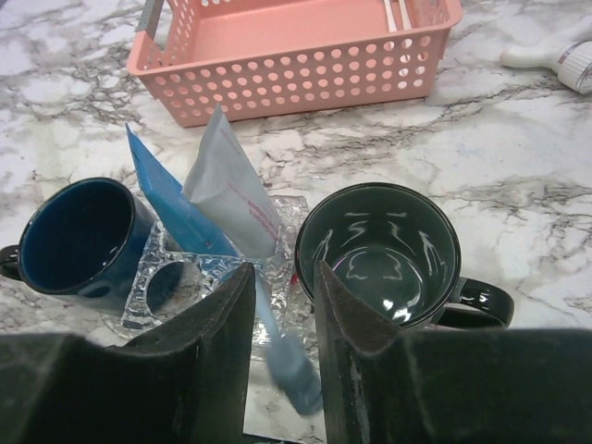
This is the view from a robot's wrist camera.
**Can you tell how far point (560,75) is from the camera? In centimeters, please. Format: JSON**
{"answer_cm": 33.2}

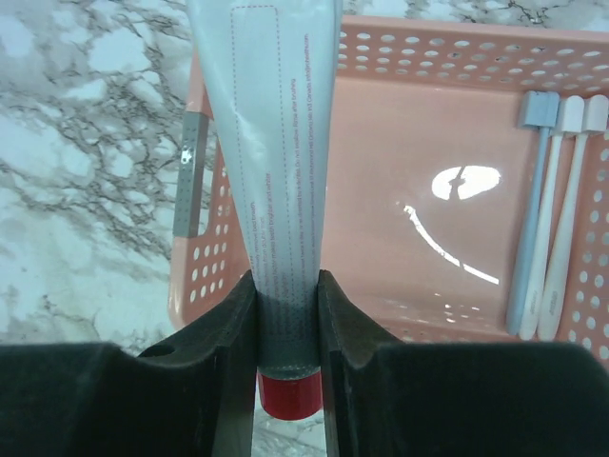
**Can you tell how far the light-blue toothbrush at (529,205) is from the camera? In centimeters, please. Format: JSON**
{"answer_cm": 28.4}

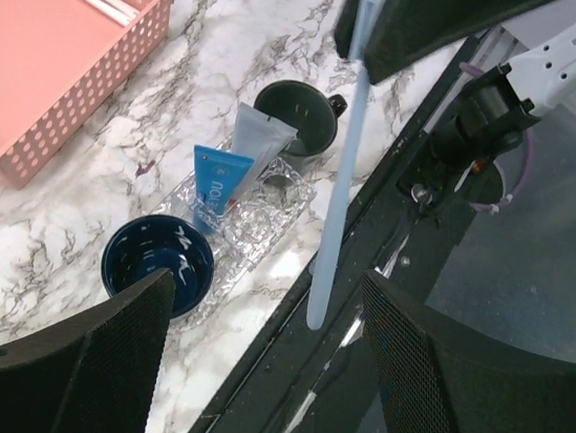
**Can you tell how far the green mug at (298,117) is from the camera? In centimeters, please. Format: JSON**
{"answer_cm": 48.2}

